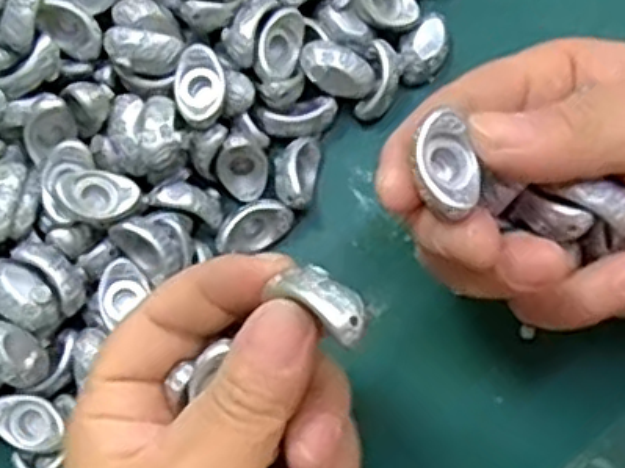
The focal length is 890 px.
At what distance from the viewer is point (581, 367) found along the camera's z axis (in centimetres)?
29.9

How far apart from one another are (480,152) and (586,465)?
128 millimetres

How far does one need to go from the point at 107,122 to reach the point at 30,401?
0.304 feet

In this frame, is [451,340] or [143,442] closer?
[143,442]

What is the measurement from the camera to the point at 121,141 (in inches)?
11.24

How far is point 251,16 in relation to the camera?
300mm

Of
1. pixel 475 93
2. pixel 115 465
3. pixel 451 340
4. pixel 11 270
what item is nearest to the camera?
pixel 115 465

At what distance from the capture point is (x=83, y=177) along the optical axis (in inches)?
10.80

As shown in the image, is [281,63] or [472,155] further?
[281,63]

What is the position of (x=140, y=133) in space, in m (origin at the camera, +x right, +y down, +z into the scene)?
(-0.055, -0.032, 0.281)

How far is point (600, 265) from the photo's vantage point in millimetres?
239

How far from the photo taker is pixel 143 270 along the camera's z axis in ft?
0.934

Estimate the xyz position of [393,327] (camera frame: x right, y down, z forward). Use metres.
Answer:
(0.027, 0.032, 0.303)

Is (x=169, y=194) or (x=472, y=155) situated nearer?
(x=472, y=155)

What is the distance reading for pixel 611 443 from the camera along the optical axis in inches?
11.51

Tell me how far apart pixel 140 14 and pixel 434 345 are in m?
0.147

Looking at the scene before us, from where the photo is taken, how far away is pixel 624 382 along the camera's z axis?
29.7 cm

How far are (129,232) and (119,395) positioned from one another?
0.230ft

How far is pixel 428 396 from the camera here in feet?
0.978

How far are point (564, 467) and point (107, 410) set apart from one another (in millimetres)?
153

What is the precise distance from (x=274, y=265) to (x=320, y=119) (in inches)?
4.30

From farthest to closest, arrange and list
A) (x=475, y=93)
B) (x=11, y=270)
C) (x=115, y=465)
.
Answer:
(x=11, y=270), (x=475, y=93), (x=115, y=465)

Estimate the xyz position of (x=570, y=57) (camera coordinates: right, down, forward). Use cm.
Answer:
(7.1, -4.9, 24.9)
